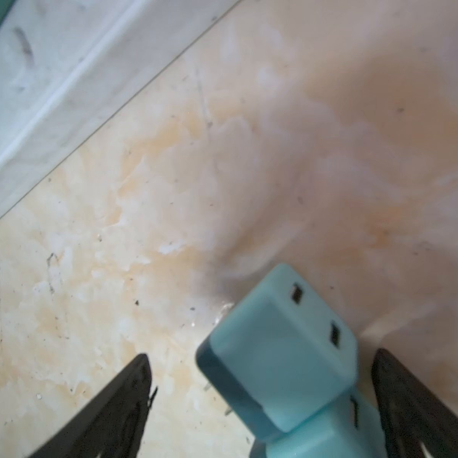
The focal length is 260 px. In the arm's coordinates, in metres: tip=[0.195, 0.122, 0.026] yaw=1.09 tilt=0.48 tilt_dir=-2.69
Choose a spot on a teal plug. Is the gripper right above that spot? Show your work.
Teal plug: pixel (279, 357)
Spot straight below the gripper: (255, 369)
Error right in the picture ≈ 0.012 m
Error up in the picture ≈ 0.014 m
Picture right, in the arm's axes = (cos(yaw), sin(yaw)) = (cos(1.09), sin(1.09)) = (0.462, 0.887)
Picture up, in the arm's axes = (-sin(yaw), cos(yaw)) = (-0.887, 0.462)
Move = error right · picture right + error up · picture up = 0.012 · (0.462, 0.887) + 0.014 · (-0.887, 0.462) = (-0.007, 0.017) m
Goal = tip + move = (0.195, 0.122) + (-0.007, 0.017) = (0.188, 0.139) m
Distance to move = √((-0.007)² + 0.017²) = 0.018 m
Lined up (within 0.02 m)? 0.018 < 0.02, so yes
